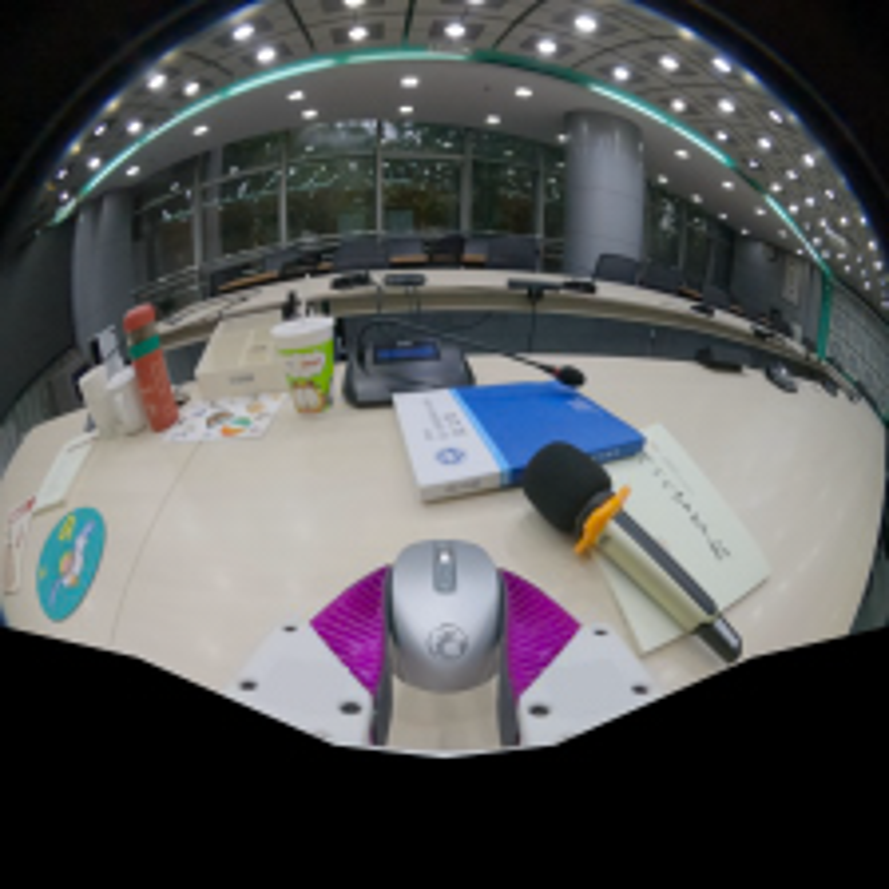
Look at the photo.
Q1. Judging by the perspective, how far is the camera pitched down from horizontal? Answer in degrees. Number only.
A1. 34

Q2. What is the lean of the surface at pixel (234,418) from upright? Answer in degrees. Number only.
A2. 90

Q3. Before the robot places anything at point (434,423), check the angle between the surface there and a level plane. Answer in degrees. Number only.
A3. 3

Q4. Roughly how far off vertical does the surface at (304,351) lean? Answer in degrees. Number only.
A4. 0

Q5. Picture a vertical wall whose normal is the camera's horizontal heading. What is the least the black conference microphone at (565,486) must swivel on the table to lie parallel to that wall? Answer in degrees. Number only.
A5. 52

